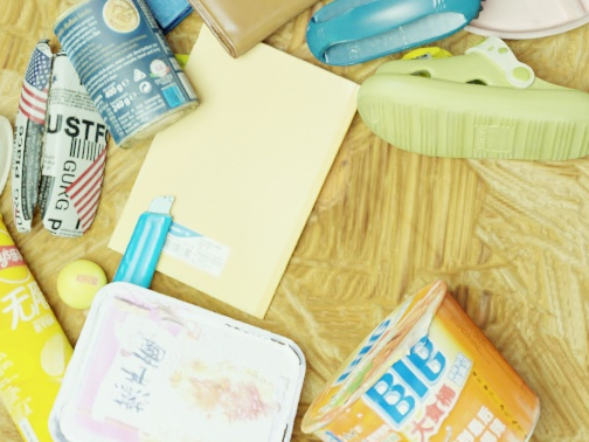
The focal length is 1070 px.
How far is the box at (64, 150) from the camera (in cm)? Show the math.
Edge pixels: (45, 40), (28, 232)
Real size ~ 16.0 cm
Size in the image = sqrt((45 - 28)**2 + (232 - 40)**2) = 193 px
Depth = focal length * real size / size in the image = 1070 * 16.0 / 193 = 88.7 cm
